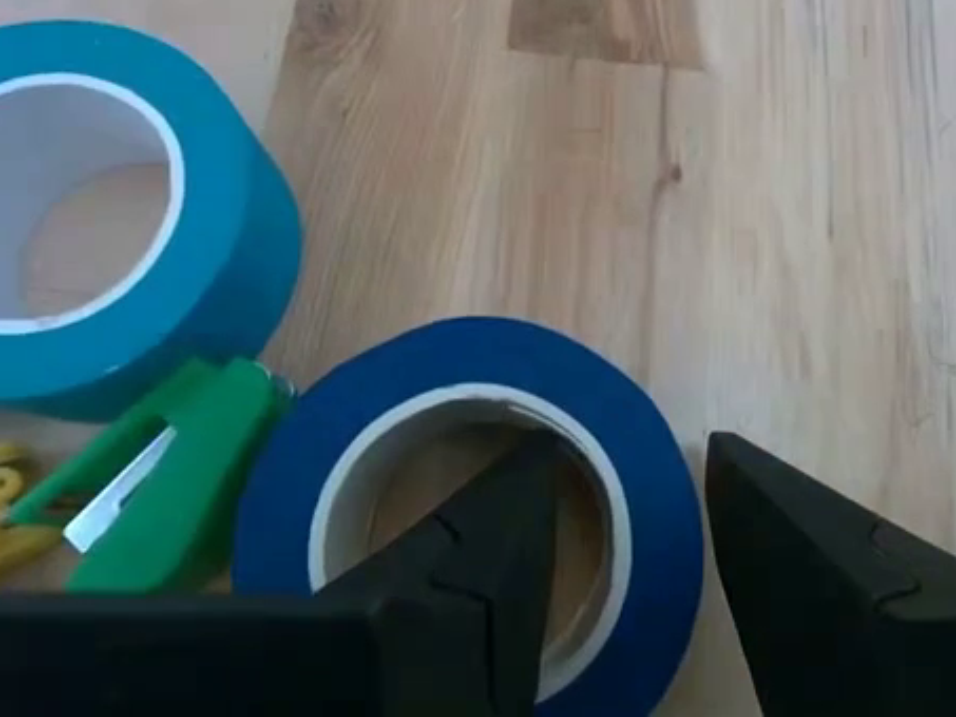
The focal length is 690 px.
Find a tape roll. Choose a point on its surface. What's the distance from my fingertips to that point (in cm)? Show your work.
Where the fingertips would meet: pixel (635, 456), depth ≈ 10.9 cm
Tape roll: pixel (53, 102), depth ≈ 9.6 cm
Forward = object depth − fingertip depth = 9.6 − 10.9 = -1.3 cm
Right of the fingertips ≈ -8.3 cm
Down from the fingertips ≈ -5.2 cm
Distance = √(forward² + right² + down²) = √((-1.3)² + (-8.3)² + (-5.2)²) = 9.9 cm
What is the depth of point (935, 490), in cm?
10.0
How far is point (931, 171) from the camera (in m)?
0.112
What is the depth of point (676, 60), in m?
0.115
